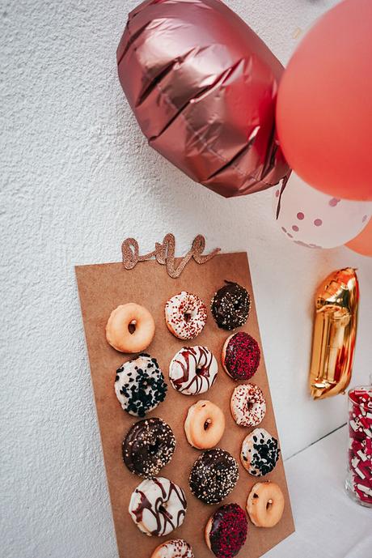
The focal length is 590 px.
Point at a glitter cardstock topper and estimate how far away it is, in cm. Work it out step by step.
Location: (166, 254)
Endpoints: (122, 254), (220, 250)
Size in the image = sqrt((220 - 122)**2 + (254 - 250)**2) = 98 px
Actual size ~ 15.6 cm
Distance = focal length * actual size / size in the image = 590 * 15.6 / 98 = 93.9 cm
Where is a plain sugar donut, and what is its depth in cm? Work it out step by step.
Location: (124, 332)
Endpoints: (116, 350), (144, 308)
Size in the image = sqrt((144 - 116)**2 + (350 - 308)**2) = 50 px
Actual size ~ 7.4 cm
Distance = focal length * actual size / size in the image = 590 * 7.4 / 50 = 87.3 cm
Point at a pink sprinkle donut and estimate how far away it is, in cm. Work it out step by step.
Location: (185, 315)
Endpoints: (183, 291), (188, 338)
Size in the image = sqrt((188 - 183)**2 + (338 - 291)**2) = 47 px
Actual size ~ 7.6 cm
Distance = focal length * actual size / size in the image = 590 * 7.6 / 47 = 95.4 cm
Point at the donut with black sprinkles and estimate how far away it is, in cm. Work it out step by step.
Location: (148, 447)
Endpoints: (137, 474), (160, 419)
Size in the image = sqrt((160 - 137)**2 + (474 - 419)**2) = 60 px
Actual size ~ 8.9 cm
Distance = focal length * actual size / size in the image = 590 * 8.9 / 60 = 87.5 cm
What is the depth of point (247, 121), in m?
0.76
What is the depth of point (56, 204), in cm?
83.2
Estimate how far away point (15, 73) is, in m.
0.78
